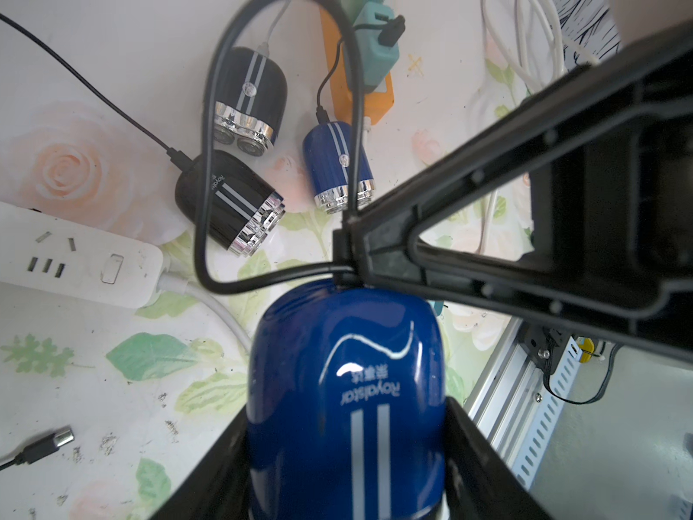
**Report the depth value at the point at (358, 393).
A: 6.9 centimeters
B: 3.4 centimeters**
A

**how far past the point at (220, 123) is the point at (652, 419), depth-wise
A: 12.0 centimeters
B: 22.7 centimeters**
B

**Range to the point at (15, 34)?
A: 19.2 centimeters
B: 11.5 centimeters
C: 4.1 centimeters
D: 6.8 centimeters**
A

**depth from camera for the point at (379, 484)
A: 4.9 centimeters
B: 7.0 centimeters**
B

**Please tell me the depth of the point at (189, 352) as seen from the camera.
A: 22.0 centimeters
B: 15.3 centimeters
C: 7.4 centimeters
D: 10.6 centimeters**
A

